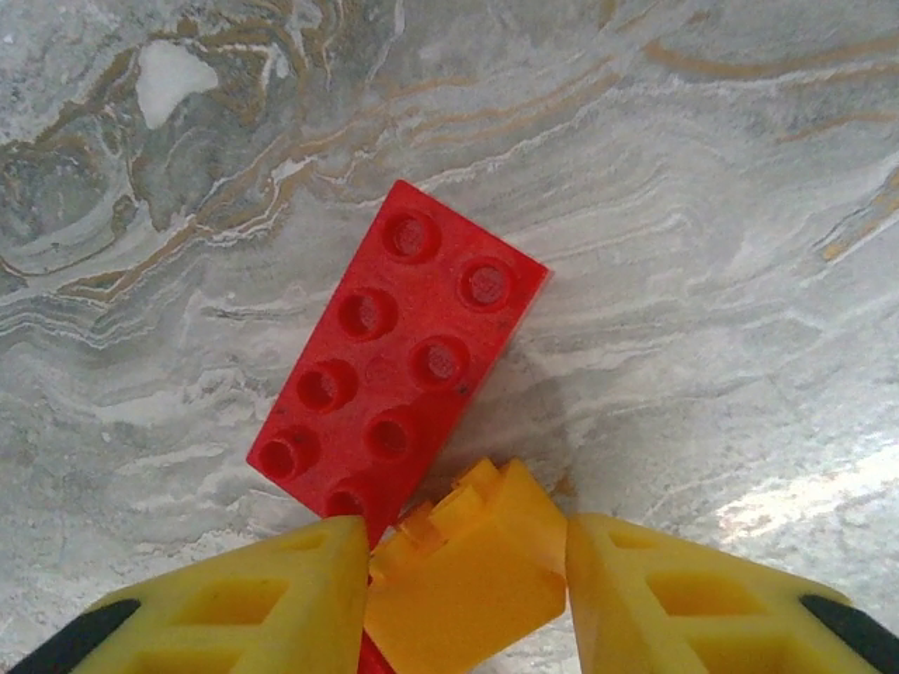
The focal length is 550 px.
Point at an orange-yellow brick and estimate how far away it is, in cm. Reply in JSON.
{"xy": [475, 576], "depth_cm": 9.7}
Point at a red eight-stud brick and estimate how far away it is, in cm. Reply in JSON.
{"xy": [401, 358], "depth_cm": 10.0}
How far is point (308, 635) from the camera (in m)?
0.063
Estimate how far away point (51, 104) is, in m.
0.135
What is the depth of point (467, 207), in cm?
11.3
